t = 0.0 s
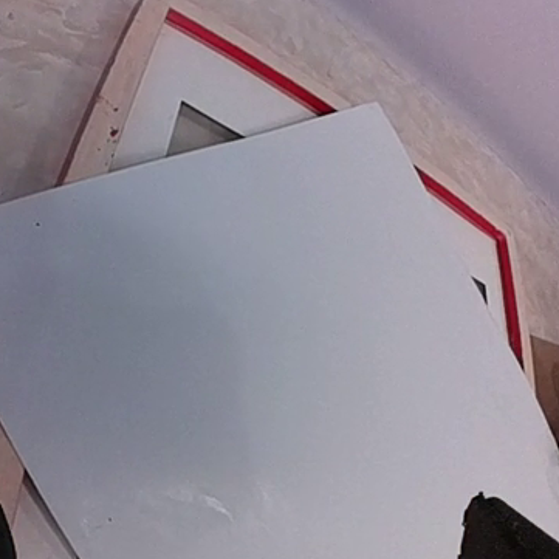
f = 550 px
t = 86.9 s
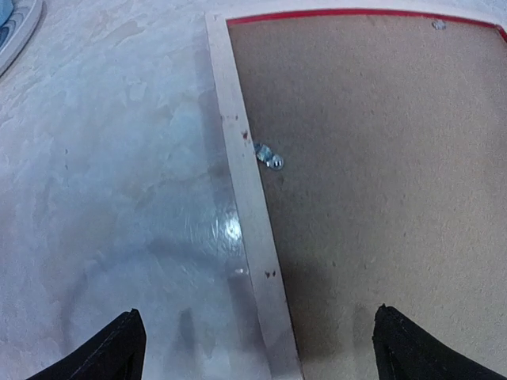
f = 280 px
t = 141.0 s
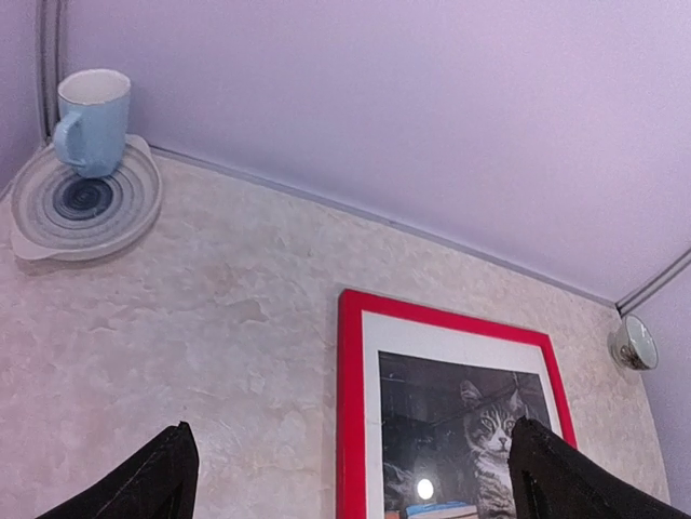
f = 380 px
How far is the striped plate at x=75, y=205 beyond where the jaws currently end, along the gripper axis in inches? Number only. 10.9
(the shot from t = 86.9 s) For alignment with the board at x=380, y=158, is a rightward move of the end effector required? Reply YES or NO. YES
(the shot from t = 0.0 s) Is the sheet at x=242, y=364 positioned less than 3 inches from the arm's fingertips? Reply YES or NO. NO
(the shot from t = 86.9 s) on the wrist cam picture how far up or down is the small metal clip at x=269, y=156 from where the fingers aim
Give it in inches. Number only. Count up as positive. 1.4
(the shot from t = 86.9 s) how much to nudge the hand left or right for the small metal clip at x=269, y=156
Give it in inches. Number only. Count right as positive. 0.3
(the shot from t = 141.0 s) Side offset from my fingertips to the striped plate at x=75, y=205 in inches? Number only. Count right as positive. -11.8
